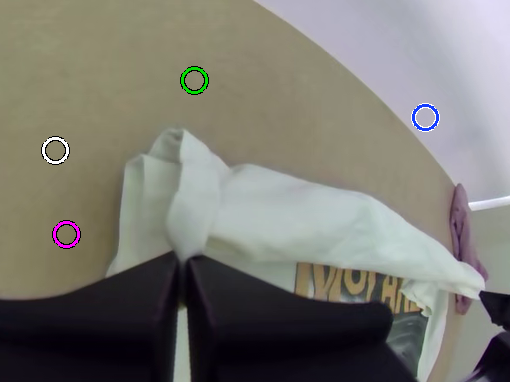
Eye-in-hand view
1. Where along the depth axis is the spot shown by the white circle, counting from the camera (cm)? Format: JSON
{"result_cm": 16.6}
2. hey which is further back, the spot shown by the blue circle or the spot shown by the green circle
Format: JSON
{"result": "spot shown by the blue circle"}
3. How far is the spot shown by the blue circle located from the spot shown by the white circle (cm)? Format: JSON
{"result_cm": 66.0}
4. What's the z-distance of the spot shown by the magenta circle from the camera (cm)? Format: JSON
{"result_cm": 16.4}
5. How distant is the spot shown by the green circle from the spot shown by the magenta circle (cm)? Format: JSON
{"result_cm": 16.2}
